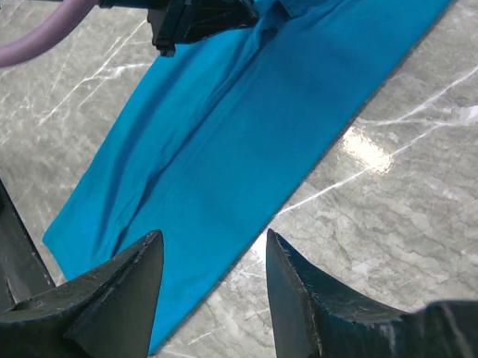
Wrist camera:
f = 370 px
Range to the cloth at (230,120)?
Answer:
14.2 inches
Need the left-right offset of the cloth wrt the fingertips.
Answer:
0.3 inches to the right
